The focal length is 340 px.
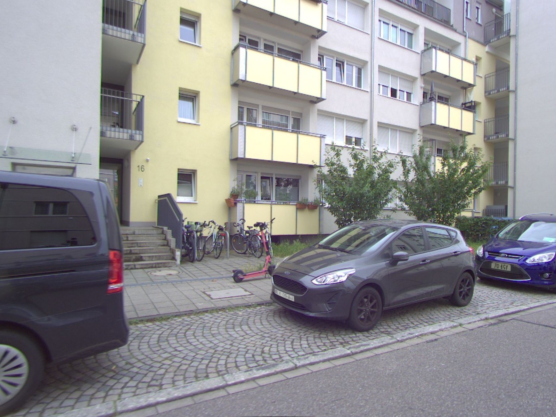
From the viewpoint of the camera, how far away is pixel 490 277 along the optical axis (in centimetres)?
832

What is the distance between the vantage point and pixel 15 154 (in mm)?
6687

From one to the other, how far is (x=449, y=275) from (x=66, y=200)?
570cm

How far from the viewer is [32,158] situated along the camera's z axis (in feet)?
22.1

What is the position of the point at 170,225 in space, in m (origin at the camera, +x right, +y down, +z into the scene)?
(-3.01, 0.45, 9.61)

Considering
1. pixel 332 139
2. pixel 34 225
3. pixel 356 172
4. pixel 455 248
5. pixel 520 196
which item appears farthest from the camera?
pixel 520 196

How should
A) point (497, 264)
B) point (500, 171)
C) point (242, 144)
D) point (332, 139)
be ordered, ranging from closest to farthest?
point (497, 264), point (242, 144), point (332, 139), point (500, 171)

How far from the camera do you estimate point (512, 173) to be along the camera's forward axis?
66.3ft

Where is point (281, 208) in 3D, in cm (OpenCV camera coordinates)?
(15, -1, 1347)

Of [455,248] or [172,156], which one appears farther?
[172,156]

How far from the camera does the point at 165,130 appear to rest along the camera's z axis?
471 inches

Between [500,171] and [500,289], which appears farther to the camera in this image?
[500,171]

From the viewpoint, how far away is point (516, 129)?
65.9 ft

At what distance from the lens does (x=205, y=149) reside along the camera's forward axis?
12.7 metres

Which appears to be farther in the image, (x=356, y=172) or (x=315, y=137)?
(x=315, y=137)

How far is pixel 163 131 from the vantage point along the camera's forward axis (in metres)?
11.9

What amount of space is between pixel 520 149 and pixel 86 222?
23433mm

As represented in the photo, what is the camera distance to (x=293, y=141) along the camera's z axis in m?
13.7

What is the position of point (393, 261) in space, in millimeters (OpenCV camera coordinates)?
(1703, 745, 5045)

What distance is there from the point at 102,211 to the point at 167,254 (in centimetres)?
600

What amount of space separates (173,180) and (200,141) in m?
1.72

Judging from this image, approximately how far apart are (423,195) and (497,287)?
26.9 ft

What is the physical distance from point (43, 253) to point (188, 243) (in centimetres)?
690
